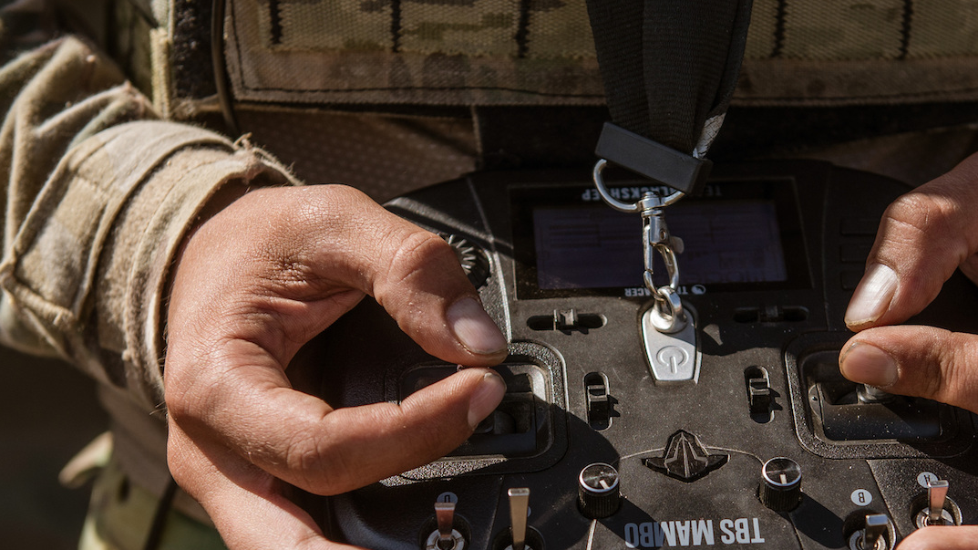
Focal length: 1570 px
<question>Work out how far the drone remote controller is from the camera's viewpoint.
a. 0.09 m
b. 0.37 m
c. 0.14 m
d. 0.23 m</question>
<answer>b</answer>
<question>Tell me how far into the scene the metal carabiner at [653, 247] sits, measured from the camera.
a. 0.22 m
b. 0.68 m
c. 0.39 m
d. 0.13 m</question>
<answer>c</answer>
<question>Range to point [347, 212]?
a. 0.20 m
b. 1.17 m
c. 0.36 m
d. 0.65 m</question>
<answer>c</answer>
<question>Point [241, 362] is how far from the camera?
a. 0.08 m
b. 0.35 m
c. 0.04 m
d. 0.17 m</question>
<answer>b</answer>
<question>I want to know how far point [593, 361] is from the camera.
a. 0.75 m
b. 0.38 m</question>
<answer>b</answer>
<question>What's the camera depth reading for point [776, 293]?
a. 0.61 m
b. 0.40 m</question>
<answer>b</answer>
